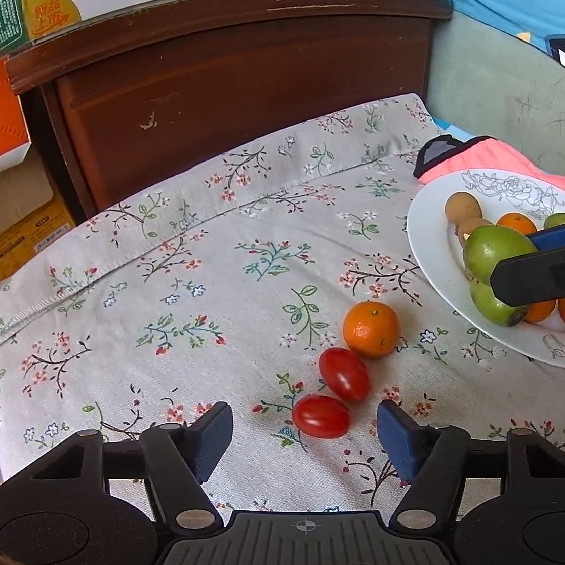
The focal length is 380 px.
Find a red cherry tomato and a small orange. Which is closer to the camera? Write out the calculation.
Red cherry tomato: at (322, 416), depth ≈ 16.5 cm
Small orange: at (370, 323), depth ≈ 18.8 cm
Comparison: 16.5 < 18.8
Answer: red cherry tomato
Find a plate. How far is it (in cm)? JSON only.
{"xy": [502, 193], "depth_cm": 28.4}
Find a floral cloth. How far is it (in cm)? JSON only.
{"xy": [212, 286], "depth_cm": 23.9}
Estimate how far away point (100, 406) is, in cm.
18.3
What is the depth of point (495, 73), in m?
0.359
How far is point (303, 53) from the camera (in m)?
0.297
